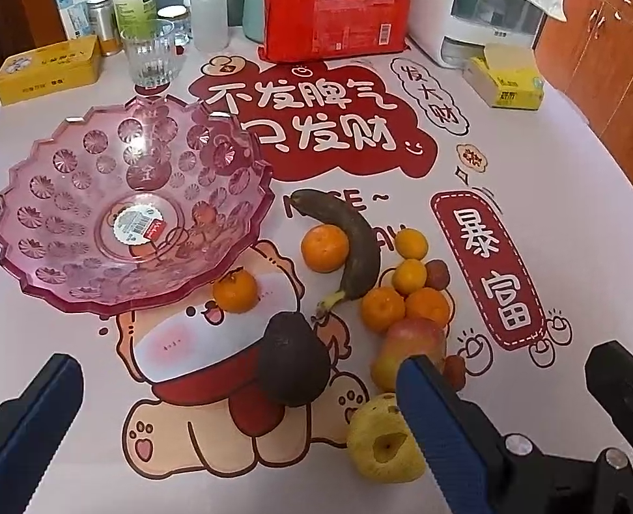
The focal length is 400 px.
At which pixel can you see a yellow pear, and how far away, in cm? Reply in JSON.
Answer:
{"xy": [381, 442], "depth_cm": 26.9}

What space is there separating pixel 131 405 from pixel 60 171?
26.5cm

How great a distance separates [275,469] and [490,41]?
740 mm

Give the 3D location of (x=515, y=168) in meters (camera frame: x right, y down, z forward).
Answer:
(0.307, -0.128, 0.545)

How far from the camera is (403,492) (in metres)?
0.289

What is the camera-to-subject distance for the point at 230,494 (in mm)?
268

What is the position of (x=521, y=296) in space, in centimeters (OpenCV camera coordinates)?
(23.8, 4.5, 41.7)

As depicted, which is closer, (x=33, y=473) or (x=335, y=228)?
(x=33, y=473)

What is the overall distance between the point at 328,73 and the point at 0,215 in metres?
0.520

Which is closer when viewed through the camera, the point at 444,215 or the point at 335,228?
the point at 335,228

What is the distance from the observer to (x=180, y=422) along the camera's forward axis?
0.292 meters

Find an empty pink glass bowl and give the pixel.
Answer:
(133,211)

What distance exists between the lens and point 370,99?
57.9cm

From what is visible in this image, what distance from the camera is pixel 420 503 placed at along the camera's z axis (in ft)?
0.934

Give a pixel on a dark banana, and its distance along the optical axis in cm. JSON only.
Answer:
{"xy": [364, 251], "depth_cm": 38.2}

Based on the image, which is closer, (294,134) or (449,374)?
(449,374)

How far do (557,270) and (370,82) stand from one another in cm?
40.2

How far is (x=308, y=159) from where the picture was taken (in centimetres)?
48.2

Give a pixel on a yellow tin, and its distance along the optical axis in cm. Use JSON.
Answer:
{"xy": [49, 68], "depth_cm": 47.4}

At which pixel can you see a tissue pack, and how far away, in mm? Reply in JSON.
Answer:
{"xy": [505, 75], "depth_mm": 609}

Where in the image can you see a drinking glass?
(151, 55)

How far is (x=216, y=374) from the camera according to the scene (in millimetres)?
321

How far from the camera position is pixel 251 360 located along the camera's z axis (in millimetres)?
333
